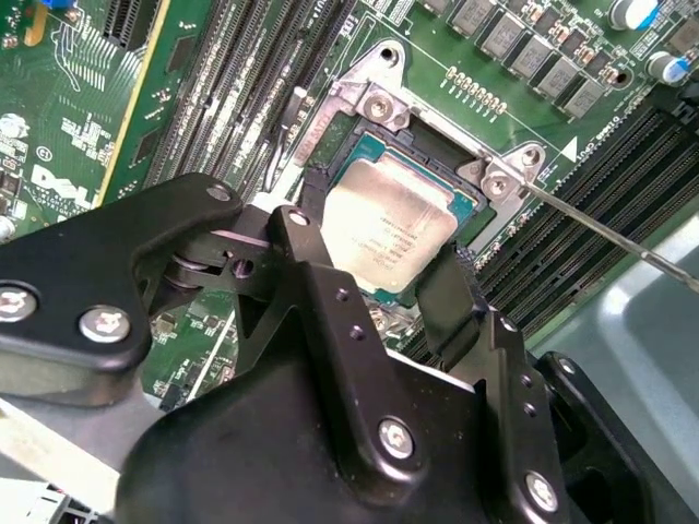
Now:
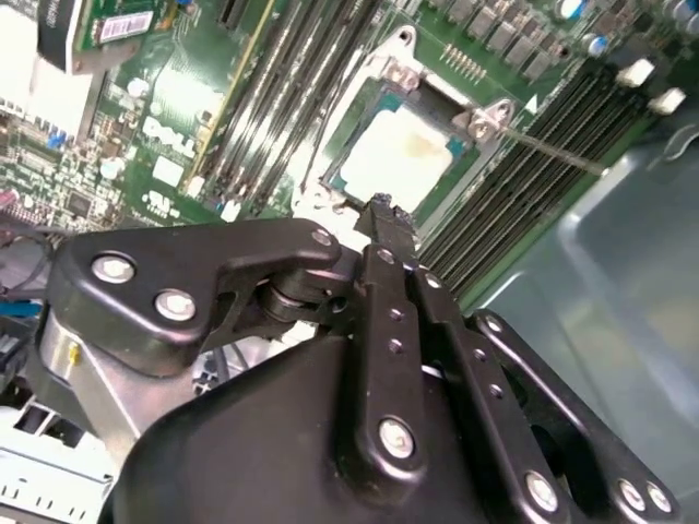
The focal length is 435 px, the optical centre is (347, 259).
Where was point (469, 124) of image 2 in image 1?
[481, 178]
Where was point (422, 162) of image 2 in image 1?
[416, 228]
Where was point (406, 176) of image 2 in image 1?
[393, 246]
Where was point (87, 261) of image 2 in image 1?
on the gripper
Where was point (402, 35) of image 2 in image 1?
[384, 54]
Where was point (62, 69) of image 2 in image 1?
out of view
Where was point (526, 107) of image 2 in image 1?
[563, 154]
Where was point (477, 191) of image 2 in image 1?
[490, 261]
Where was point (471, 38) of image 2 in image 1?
[485, 59]
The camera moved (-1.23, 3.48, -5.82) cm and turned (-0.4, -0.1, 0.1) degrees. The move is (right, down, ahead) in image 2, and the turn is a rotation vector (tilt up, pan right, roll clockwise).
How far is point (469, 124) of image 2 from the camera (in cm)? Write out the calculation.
In image 1: (481, 178)
Lens distortion: small
With the camera's turn undone = (481, 178) rotated by (0.4, 0.1, -0.1) degrees = (482, 175)
Shift in y = 175 − 124 = 51 px
Pixels from centre = 175 − 259 = -84 px
Depth = (focal length × move down − pixels from centre × move ahead) ÷ shift = (435 × 3.48 − (-84) × (-5.82)) ÷ 51 = (1513.8 − 488.88) ÷ 51 = 1024.92 ÷ 51 = 20.1 cm
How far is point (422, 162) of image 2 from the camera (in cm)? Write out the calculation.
In image 1: (416, 228)
Lens distortion: small
With the camera's turn undone = (416, 228) rotated by (0.4, 0.1, -0.1) degrees = (417, 225)
Shift in y = 225 − 162 = 63 px
Pixels from centre = 225 − 259 = -34 px
Depth = (focal length × move down − pixels from centre × move ahead) ÷ shift = (435 × 3.48 − (-34) × (-5.82)) ÷ 63 = (1513.8 − 197.88) ÷ 63 = 1315.92 ÷ 63 = 20.9 cm
